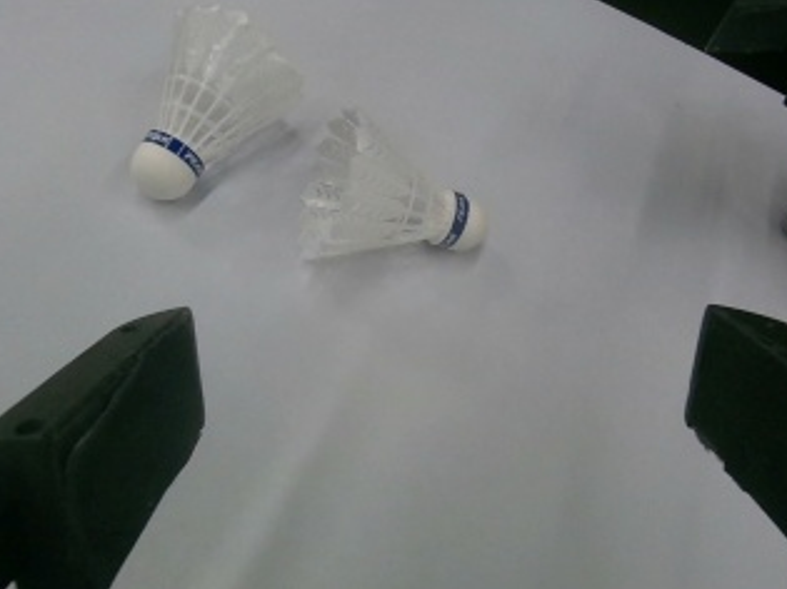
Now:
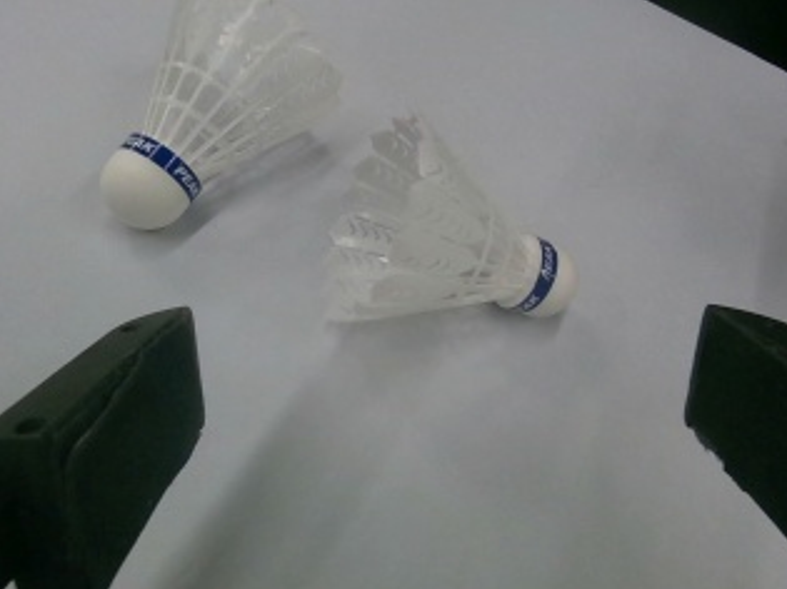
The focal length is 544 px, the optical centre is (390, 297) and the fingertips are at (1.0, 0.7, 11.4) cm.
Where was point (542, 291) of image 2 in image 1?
[458, 230]
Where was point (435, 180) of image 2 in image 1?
[369, 154]
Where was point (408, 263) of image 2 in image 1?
[353, 214]
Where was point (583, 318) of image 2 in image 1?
[497, 251]
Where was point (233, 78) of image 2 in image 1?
[222, 85]
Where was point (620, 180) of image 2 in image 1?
[533, 144]
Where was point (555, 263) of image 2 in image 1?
[467, 209]
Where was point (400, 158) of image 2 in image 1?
[350, 138]
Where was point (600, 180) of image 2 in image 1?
[516, 145]
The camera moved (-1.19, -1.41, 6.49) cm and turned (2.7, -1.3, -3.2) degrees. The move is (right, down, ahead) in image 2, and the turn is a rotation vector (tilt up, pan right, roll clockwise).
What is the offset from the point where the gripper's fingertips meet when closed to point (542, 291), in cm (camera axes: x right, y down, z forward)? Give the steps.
Same point in image 1: (458, 230)
Lens distortion: small
With the camera's turn undone = (458, 230) rotated by (-2.7, 1.3, 3.2) degrees = (473, 260)
Disparity in x = 473 - 542 = -69 px
Pixels from centre = 473 - 390 = 83 px
Depth = (focal length * move right - pixels from centre * move ahead) / disparity = (544 * (-1.19) - 83 * 6.49) / (-69) = (-647.36 - 538.67) / (-69) = -1186.03 / (-69) = 17.2 cm
Right of the camera = (x - centre x) * depth / focal length = (542 - 390) * 17.2 / 544 = 4.8 cm
Down from the camera = (y - centre y) * depth / focal length = (291 - 297) * 17.2 / 544 = -0.2 cm
Offset = (right, down, depth) - fingertips = (4.8, -0.2, 17.2) - (1.0, 0.7, 11.4) = (3.8, -0.9, 5.8) cm
Would the fingertips close on that exact spot? no
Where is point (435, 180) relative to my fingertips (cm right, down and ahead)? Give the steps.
Same point in image 1: (369, 154)
Lens distortion: small
With the camera's turn undone = (369, 154) rotated by (-2.7, 1.3, 3.2) degrees = (389, 181)
Disparity in x = 389 - 435 = -46 px
Pixels from centre = 389 - 390 = -1 px
Depth = (focal length * move right - pixels from centre * move ahead) / disparity = (544 * (-1.19) - (-1) * 6.49) / (-46) = (-647.36 - (-6.49)) / (-46) = -640.87 / (-46) = 13.9 cm
Right of the camera = (x - centre x) * depth / focal length = (435 - 390) * 13.9 / 544 = 1.1 cm
Down from the camera = (y - centre y) * depth / focal length = (180 - 297) * 13.9 / 544 = -3.0 cm
Offset = (right, down, depth) - fingertips = (1.1, -3.0, 13.9) - (1.0, 0.7, 11.4) = (0.1, -3.7, 2.5) cm
Would the fingertips close on that exact spot? no
